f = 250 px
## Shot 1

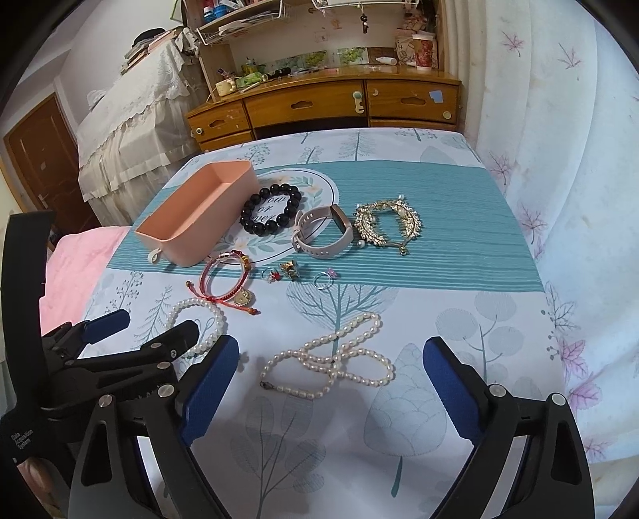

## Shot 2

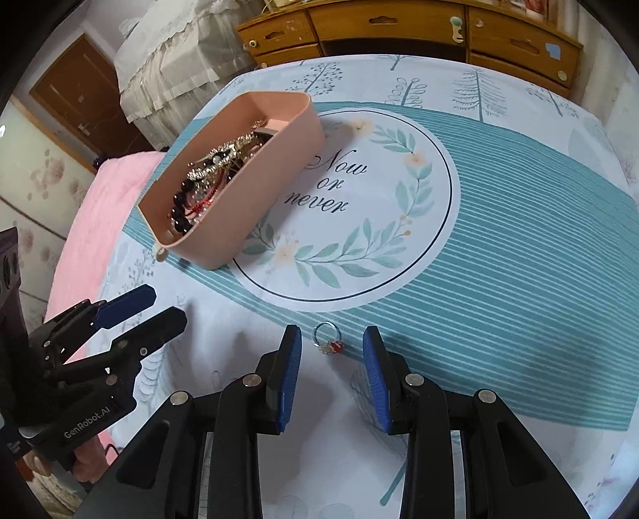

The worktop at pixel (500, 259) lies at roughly 130 millimeters from the camera.
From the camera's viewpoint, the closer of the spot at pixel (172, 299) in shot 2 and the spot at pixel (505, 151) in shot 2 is the spot at pixel (505, 151) in shot 2.
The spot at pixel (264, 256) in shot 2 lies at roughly 179 millimeters from the camera.
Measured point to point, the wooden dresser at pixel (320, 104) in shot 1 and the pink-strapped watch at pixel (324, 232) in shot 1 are 776 millimeters apart.
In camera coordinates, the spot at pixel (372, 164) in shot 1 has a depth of 344 millimeters.
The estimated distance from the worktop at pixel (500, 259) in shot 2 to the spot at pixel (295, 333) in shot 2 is 132 millimeters.
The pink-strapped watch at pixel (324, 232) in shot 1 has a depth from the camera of 269 millimeters.
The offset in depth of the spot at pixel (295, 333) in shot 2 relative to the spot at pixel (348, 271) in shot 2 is -46 millimeters.
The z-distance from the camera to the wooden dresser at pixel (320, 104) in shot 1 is 764 millimeters.
